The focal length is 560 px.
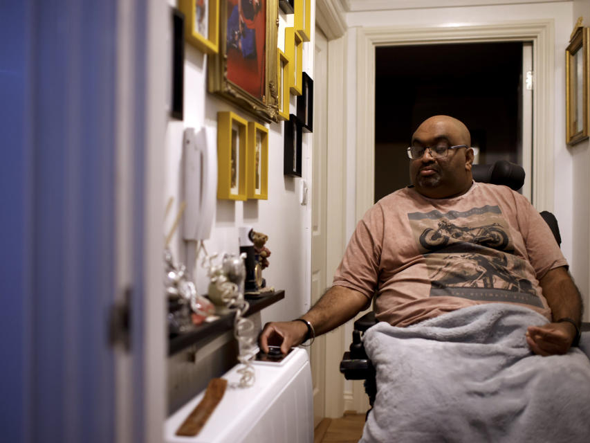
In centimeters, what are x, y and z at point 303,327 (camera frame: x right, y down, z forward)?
(2, 28, 150)

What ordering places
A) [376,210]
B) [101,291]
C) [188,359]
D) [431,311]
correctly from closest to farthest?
[101,291] → [188,359] → [431,311] → [376,210]

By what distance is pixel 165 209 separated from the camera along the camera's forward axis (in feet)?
3.10

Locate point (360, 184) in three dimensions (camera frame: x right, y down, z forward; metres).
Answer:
(0.36, -0.20, 3.03)

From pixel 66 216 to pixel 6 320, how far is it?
14 centimetres

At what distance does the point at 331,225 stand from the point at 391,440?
1772mm

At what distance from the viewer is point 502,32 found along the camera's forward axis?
9.51 feet

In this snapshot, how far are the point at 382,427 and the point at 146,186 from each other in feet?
3.22

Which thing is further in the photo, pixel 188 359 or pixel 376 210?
pixel 376 210

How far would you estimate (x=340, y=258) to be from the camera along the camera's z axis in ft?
9.69

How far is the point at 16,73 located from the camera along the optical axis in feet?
2.04

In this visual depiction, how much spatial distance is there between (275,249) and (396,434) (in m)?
0.65

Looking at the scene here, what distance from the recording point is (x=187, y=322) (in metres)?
0.88

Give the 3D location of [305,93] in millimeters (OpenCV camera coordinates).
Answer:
(39, -475, 2070)

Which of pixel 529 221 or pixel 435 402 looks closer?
pixel 435 402

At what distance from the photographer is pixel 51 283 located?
0.55 metres

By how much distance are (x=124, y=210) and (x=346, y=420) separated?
2673mm

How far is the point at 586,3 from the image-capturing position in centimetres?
259

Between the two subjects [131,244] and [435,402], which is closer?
[131,244]

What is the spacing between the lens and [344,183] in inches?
119

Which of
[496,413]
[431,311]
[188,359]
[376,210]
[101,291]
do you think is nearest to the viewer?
[101,291]

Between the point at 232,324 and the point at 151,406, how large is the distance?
0.54 meters

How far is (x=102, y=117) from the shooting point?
53 cm
